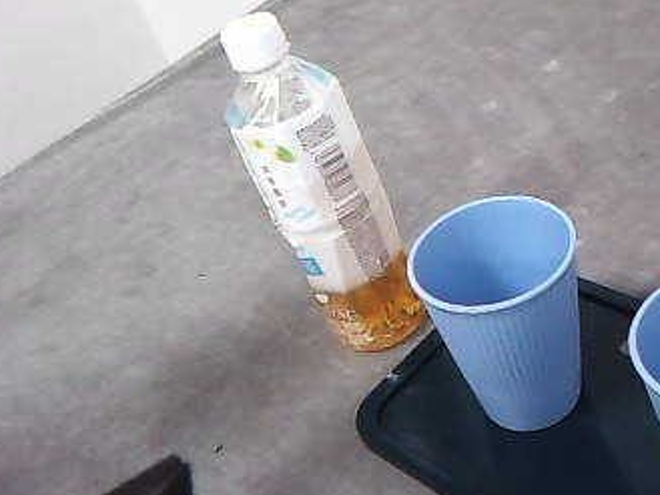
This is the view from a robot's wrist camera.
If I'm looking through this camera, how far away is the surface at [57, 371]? 662 mm.
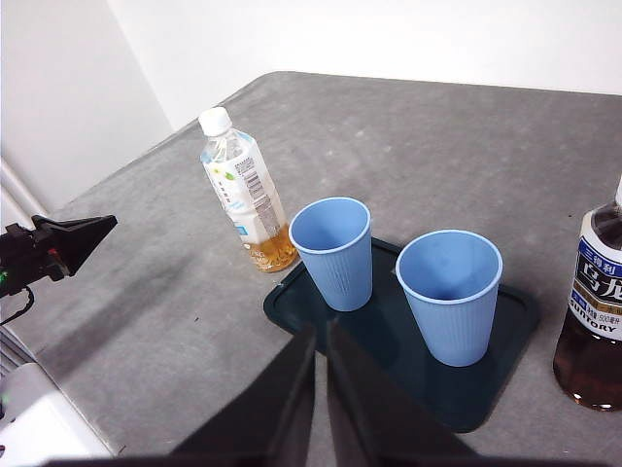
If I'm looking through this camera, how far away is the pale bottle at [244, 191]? 467 mm.
